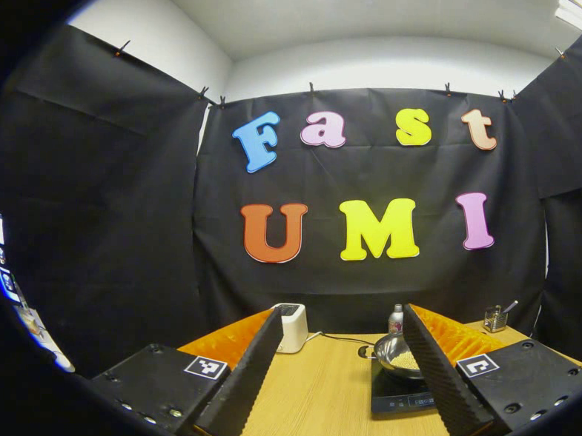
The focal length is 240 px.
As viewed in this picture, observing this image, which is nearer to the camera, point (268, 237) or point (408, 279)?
point (408, 279)

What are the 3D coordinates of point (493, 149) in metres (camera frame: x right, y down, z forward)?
(1.004, -0.397, 0.826)

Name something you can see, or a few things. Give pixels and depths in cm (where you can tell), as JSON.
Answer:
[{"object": "little glass jar", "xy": [494, 317]}, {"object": "white toaster", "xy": [293, 326], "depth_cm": 67.8}, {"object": "wooden table", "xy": [319, 400]}, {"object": "small bottle", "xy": [397, 317], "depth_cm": 64.5}, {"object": "black induction cooktop", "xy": [393, 398]}, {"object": "pot", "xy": [393, 350], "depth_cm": 46.8}]

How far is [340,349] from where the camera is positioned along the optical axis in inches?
27.24

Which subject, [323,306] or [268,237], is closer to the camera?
[323,306]

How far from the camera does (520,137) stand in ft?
2.436

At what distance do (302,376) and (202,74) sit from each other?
98.35 inches

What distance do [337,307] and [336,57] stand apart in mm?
2296

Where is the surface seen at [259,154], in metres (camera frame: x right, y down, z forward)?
(-0.172, -0.360, 1.158)

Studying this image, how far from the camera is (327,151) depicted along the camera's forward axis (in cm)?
109.1

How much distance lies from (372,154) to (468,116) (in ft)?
2.178

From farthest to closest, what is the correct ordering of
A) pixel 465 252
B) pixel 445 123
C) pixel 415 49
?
pixel 415 49 → pixel 445 123 → pixel 465 252

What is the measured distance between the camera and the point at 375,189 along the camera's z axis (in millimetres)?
1015

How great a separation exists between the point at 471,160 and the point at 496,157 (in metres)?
0.146

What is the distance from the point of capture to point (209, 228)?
3.709ft

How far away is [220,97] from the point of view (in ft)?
4.421

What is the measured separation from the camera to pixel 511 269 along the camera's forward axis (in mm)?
682

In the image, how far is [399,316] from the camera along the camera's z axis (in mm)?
646
